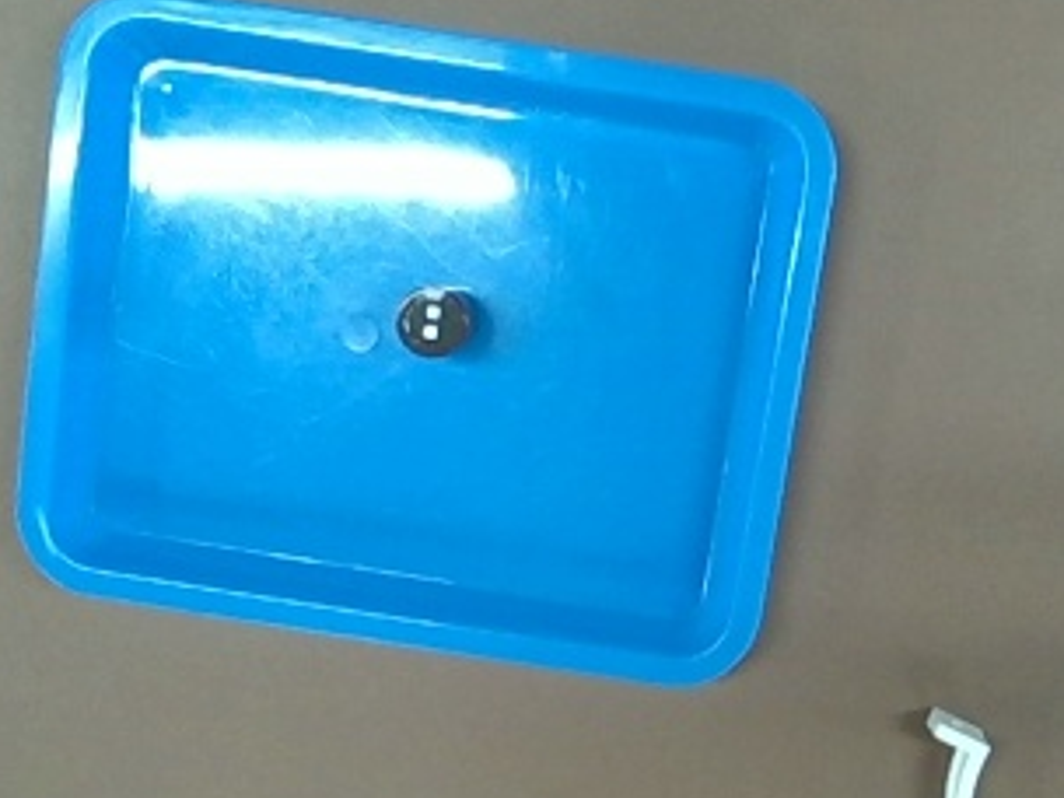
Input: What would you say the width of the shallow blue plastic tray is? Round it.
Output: 33 centimetres.
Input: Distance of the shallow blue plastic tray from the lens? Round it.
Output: 62 centimetres.
